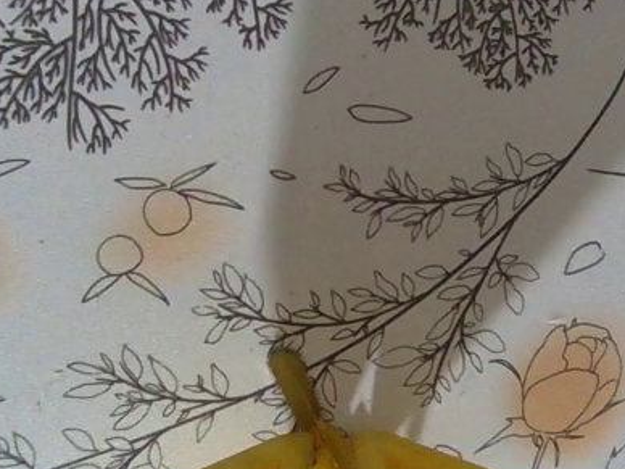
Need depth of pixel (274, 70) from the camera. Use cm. 8.8 centimeters
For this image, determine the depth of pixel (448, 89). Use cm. 9.1 centimeters
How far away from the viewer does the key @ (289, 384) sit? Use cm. 9.4 centimeters
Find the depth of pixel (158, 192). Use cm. 8.9 centimeters
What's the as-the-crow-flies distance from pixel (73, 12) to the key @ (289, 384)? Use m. 0.060 meters
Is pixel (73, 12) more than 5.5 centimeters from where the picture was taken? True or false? True
